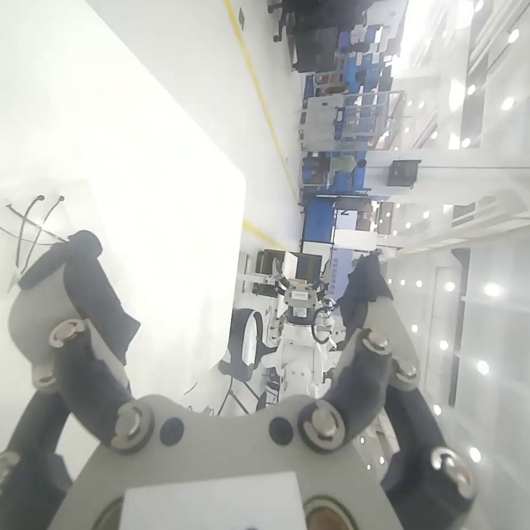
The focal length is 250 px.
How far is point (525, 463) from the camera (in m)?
3.645
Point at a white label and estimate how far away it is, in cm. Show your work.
Location: (219, 512)
Endpoints: (120, 512), (303, 512)
Span in the image = 303 − 120 = 183 px
Physical span ≈ 3.4 cm
Distance from the camera = focal length × physical span ÷ span in the image = 250 × 3.4 ÷ 183 = 4.6 cm
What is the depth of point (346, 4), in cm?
327.2
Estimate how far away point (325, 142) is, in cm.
488.7
